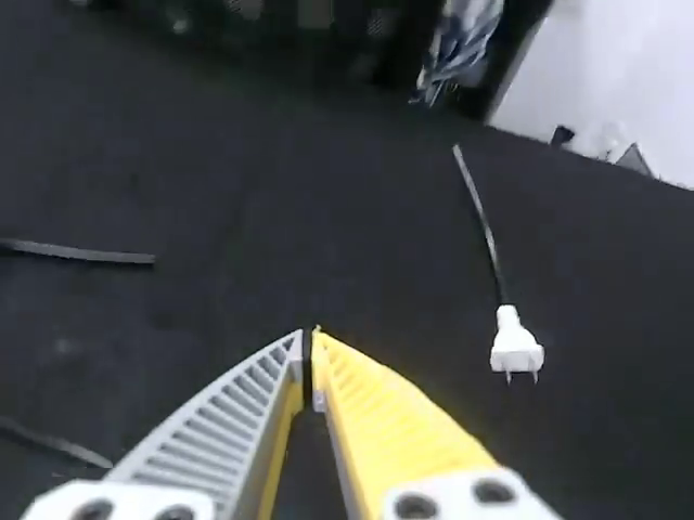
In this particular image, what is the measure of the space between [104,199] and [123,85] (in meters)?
0.114

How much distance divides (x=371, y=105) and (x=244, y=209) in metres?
0.168

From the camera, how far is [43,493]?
0.168 metres

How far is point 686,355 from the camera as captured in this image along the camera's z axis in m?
0.292

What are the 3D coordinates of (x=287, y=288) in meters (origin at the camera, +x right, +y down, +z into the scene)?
(-0.024, 0.018, 0.252)

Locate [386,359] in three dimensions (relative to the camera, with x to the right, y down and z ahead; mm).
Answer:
(25, 51, 237)

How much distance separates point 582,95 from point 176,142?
1493 millimetres

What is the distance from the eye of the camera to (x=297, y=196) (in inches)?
11.90

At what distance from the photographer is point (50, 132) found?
28.7 centimetres

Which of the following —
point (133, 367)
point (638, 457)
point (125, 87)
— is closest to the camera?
point (133, 367)

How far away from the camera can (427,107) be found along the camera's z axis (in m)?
0.416

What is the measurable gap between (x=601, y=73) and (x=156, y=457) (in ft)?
5.404

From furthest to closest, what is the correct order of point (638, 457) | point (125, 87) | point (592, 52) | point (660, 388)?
point (592, 52)
point (125, 87)
point (660, 388)
point (638, 457)

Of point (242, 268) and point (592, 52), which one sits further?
point (592, 52)

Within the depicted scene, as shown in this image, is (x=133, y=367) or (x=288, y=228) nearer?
(x=133, y=367)

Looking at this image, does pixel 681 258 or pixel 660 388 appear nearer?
pixel 660 388

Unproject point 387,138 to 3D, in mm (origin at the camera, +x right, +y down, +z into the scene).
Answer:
(40, -88, 371)

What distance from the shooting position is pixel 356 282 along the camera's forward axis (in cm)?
26.6

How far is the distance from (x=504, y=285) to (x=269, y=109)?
0.204 metres

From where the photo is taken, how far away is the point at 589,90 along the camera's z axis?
1.457 m

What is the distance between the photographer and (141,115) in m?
0.318

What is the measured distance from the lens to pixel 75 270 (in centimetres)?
23.0

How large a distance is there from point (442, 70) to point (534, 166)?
28.8 centimetres
